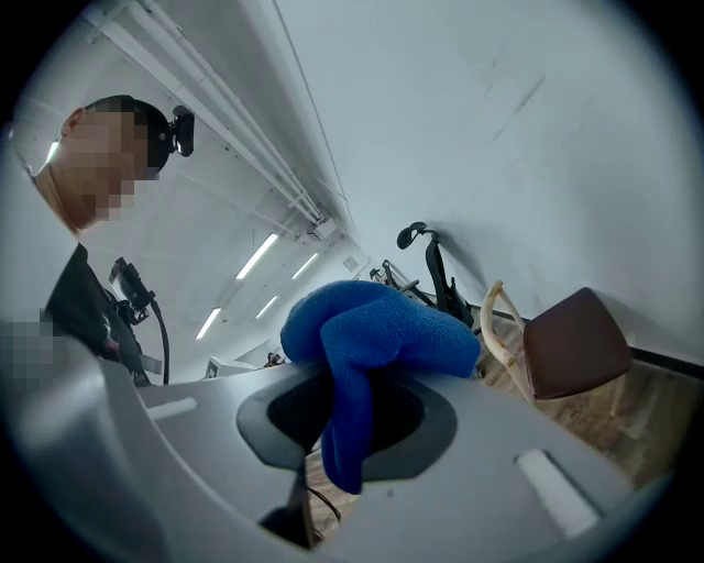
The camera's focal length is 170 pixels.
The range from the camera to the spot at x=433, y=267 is 86 centimetres.
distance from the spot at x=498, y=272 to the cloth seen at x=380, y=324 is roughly 115 centimetres
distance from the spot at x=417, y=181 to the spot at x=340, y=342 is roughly 108 centimetres
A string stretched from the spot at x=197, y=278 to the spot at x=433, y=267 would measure 416 centimetres.
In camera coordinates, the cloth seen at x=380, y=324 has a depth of 8 centimetres.
